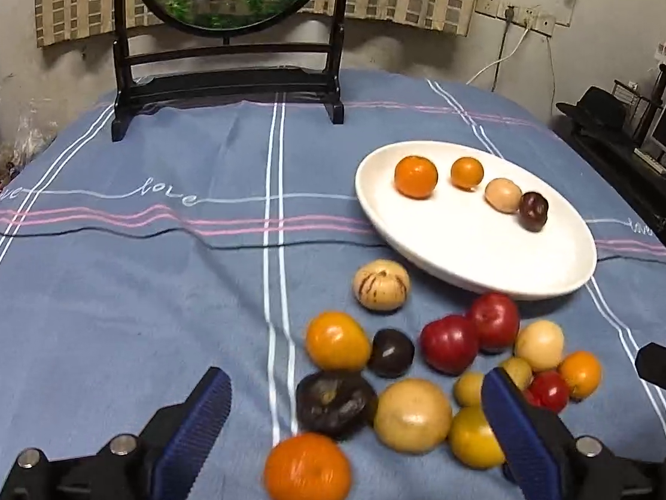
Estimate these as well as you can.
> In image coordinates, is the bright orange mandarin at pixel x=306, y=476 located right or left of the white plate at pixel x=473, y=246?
left
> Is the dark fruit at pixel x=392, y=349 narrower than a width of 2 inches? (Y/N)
Y
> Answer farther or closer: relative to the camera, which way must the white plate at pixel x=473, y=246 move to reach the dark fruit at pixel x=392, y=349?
closer
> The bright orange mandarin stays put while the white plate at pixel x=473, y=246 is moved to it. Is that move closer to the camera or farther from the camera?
closer
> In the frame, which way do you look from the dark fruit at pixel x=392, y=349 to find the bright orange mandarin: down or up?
down
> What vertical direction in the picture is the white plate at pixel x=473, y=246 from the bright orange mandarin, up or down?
up
